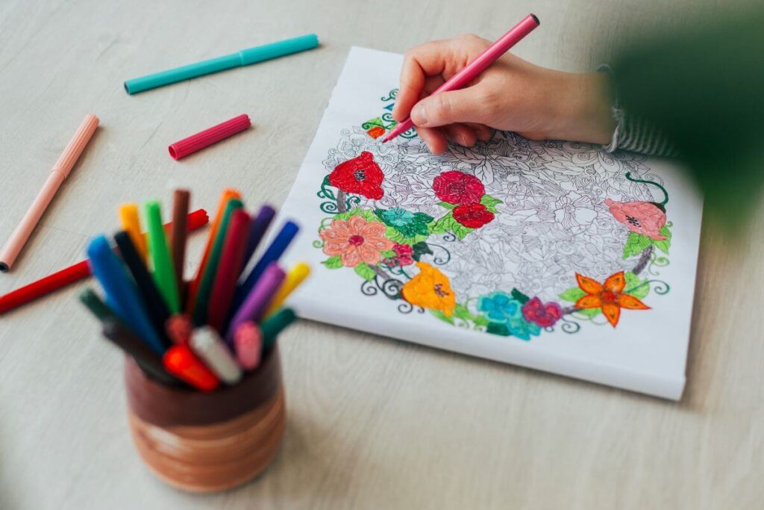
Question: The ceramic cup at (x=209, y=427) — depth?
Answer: 56.2 centimetres

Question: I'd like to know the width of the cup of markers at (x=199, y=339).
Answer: 8.9 centimetres

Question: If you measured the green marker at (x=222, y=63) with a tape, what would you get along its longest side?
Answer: 14.7 centimetres

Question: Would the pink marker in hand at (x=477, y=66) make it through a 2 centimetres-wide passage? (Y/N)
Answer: Y

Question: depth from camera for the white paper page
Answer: 71.6 centimetres

